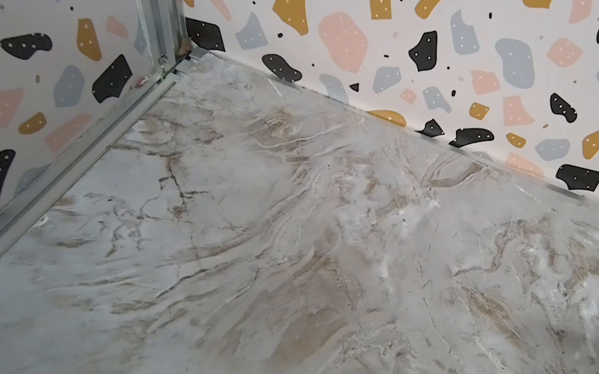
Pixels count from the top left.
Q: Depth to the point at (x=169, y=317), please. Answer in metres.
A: 0.296 m
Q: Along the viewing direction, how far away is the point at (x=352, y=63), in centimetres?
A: 46.5 cm
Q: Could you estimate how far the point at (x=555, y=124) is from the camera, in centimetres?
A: 41.2 cm
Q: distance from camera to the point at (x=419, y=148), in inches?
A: 17.2 in
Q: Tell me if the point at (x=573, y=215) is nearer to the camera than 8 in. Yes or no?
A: no
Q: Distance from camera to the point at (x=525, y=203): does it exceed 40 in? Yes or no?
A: no
